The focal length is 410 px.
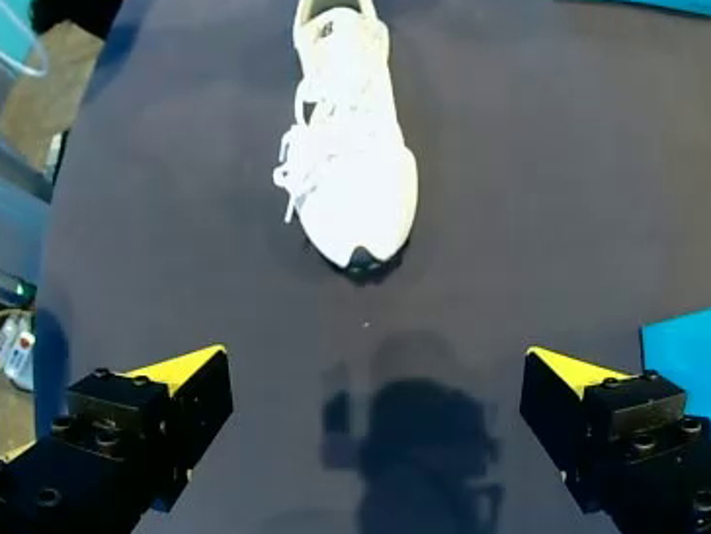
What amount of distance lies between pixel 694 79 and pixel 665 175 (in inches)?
6.72

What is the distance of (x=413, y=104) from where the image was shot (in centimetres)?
37.9

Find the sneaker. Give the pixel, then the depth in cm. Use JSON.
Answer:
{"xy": [352, 124], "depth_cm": 28.7}

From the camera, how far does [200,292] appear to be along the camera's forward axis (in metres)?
0.366

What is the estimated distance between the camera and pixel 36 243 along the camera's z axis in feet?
2.150

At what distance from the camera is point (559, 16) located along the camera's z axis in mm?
382

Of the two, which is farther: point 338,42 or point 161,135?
point 161,135

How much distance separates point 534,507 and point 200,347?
32.5 centimetres

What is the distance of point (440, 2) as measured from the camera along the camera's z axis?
0.406 meters

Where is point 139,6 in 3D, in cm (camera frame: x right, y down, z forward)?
(-35.0, -38.9, 48.4)

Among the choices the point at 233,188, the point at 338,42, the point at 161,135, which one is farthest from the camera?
the point at 161,135

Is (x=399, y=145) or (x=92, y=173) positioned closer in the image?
(x=399, y=145)

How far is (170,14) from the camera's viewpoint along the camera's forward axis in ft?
1.527

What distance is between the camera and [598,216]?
33.0 cm

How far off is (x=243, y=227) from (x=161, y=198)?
0.349 ft

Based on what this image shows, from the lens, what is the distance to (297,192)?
0.996 feet

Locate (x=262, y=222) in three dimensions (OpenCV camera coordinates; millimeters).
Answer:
(-86, -40, 373)

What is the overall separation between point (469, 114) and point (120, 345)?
419 mm
